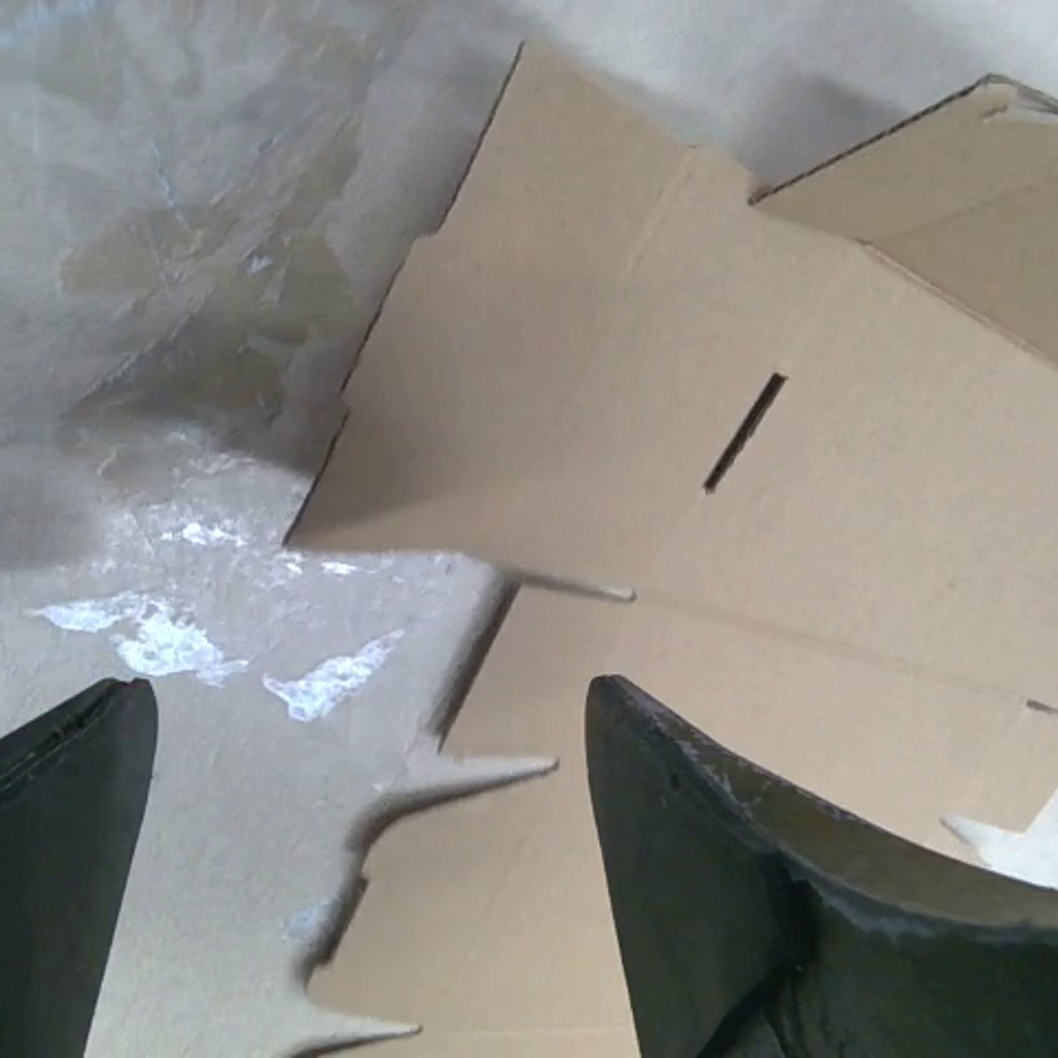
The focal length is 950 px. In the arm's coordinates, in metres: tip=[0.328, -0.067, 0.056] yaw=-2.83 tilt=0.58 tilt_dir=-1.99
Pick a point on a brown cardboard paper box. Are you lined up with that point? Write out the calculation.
Brown cardboard paper box: at (891, 408)
Spot straight below the gripper: (279, 575)
Error right in the picture ≈ 0.149 m
Error up in the picture ≈ 0.021 m
Picture right, in the arm's axes = (cos(yaw), sin(yaw)) = (cos(-2.83), sin(-2.83)) = (-0.952, -0.307)
Picture up, in the arm's axes = (-sin(yaw), cos(yaw)) = (0.307, -0.952)
Move = error right × picture right + error up × picture up = 0.149 × (-0.952, -0.307) + 0.021 × (0.307, -0.952) = (-0.135, -0.066) m
New position = tip + move = (0.328, -0.067) + (-0.135, -0.066) = (0.193, -0.133) m
Length of the move = √((-0.135)² + (-0.066)²) = 0.150 m
Lined up (within 0.02 m)? 0.150 ≥ 0.02, so no
